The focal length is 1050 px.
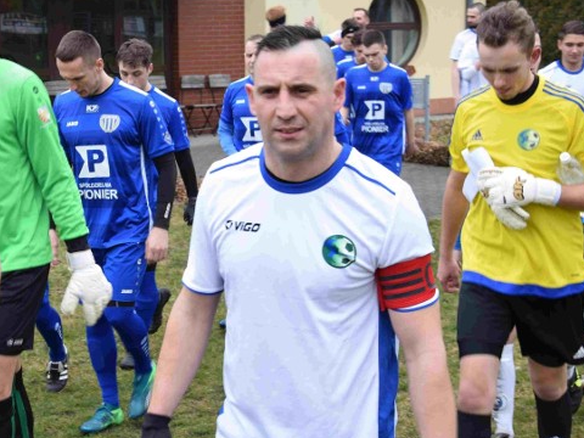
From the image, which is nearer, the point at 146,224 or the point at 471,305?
the point at 471,305

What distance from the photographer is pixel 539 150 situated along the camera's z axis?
4921 mm

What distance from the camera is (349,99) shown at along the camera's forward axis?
9.97 metres

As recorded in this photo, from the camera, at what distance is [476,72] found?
567 inches

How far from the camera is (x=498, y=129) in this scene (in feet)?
16.5

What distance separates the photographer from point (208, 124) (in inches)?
828

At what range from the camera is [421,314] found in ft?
10.00

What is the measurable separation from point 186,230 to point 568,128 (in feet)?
25.9

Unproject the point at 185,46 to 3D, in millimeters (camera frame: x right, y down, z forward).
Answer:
(-2101, -3404, 20542)

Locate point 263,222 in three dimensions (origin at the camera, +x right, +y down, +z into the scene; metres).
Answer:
(-0.08, 0.01, 3.06)

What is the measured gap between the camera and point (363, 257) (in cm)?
300

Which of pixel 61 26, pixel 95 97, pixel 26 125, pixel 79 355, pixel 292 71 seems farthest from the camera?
pixel 61 26

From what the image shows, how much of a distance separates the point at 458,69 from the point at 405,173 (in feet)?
10.4

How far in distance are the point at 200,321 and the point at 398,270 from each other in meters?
0.67

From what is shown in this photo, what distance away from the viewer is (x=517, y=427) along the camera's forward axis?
21.5ft

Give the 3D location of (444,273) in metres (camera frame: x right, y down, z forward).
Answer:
(0.79, 0.28, 5.53)

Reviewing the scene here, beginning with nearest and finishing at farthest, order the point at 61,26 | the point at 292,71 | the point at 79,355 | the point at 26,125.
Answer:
the point at 292,71
the point at 26,125
the point at 79,355
the point at 61,26

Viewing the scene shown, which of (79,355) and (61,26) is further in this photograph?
(61,26)

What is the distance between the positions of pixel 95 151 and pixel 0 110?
5.35ft

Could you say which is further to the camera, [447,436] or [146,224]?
[146,224]

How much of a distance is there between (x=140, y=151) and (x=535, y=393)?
112 inches

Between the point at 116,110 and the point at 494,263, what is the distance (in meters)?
2.66

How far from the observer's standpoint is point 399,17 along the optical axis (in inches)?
951
